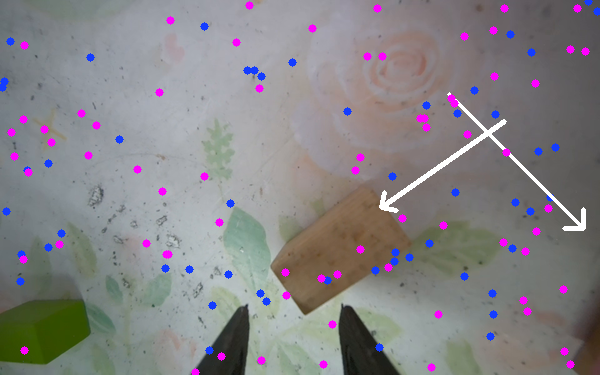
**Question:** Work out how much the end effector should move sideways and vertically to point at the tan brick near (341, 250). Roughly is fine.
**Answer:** right: 2 cm, up: 2 cm

